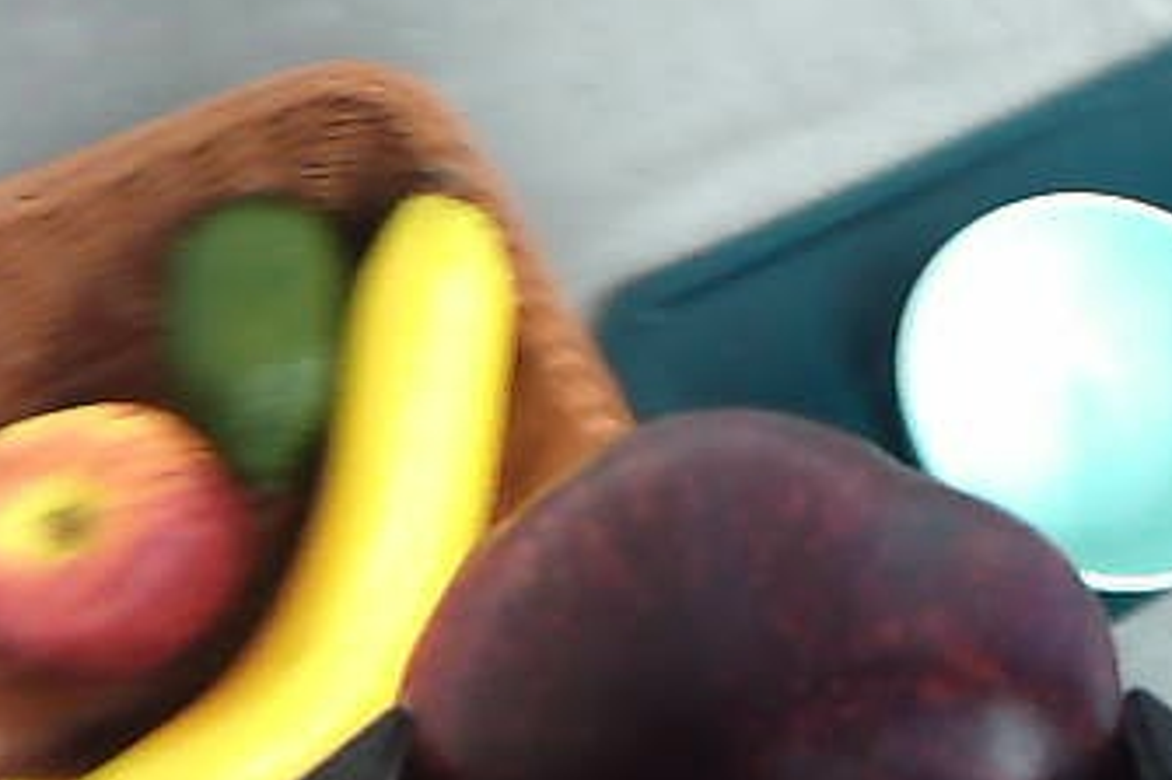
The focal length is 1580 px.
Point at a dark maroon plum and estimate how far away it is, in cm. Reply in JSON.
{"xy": [767, 711], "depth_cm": 10.3}
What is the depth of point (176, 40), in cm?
52.3
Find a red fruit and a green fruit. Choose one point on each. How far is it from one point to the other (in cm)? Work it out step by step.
Red fruit: at (92, 522), depth: about 39.0 cm
Green fruit: at (253, 274), depth: about 42.8 cm
Gap across the image: about 6.8 cm
Depth gap = 42.8 - 39.0 = 3.8 cm
Straight-line distance = sqrt(gap across the image^2 + depth gap^2) = sqrt(6.8^2 + 3.8^2) = 7.8 cm
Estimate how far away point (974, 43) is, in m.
0.564
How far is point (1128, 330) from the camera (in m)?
0.512
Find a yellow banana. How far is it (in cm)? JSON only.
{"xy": [418, 424], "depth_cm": 41.7}
